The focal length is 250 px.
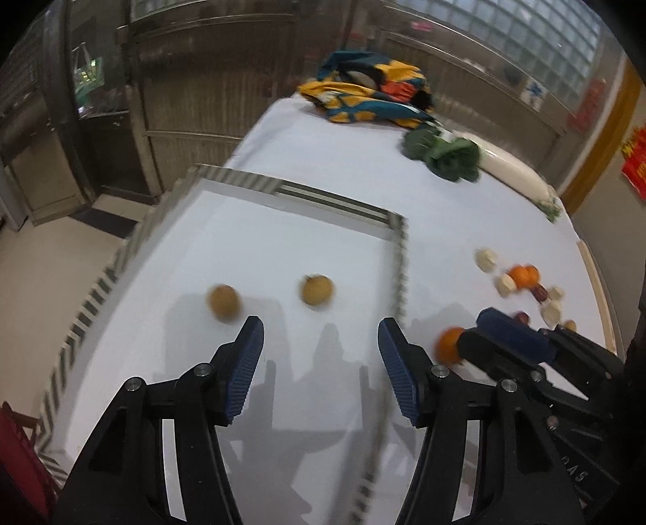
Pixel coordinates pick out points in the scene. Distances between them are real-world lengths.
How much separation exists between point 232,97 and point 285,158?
0.526 m

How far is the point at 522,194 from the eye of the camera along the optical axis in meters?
0.425

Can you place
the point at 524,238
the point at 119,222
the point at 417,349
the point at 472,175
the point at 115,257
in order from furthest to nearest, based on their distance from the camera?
the point at 119,222 → the point at 472,175 → the point at 524,238 → the point at 115,257 → the point at 417,349

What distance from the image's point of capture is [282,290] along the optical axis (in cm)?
19.9

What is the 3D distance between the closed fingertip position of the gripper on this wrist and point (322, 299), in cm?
5.7

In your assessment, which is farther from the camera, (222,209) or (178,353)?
(222,209)

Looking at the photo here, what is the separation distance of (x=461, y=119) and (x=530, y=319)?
0.578 meters

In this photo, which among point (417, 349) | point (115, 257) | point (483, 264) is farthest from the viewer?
point (483, 264)

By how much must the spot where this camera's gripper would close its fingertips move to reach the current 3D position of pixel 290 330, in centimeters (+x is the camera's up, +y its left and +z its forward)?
(-1.5, 2.2, 5.0)

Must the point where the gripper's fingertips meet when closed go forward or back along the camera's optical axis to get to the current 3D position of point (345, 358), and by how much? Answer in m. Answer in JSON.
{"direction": "forward", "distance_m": 0.044}

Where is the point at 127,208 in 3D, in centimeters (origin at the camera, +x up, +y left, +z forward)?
(33.7, 118.8, 116.8)

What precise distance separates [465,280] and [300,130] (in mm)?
339

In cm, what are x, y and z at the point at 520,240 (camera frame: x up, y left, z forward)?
(3.8, -33.2, 31.4)

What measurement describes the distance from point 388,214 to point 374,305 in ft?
0.293

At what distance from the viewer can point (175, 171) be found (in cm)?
89.4

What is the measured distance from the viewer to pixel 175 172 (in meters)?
0.899

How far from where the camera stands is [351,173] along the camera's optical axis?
0.319 meters

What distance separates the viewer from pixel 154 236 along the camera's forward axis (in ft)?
0.635

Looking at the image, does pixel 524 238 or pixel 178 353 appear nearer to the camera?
pixel 178 353

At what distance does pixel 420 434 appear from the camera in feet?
0.477

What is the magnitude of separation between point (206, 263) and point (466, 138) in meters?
0.515

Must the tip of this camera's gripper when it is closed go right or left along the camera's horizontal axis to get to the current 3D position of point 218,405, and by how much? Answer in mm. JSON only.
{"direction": "left", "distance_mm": 31}

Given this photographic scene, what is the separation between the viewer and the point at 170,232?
8.40 inches

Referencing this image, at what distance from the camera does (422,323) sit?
0.668ft

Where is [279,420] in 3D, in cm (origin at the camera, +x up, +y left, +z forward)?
(-10.4, 2.7, 14.1)

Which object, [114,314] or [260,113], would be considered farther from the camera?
[260,113]
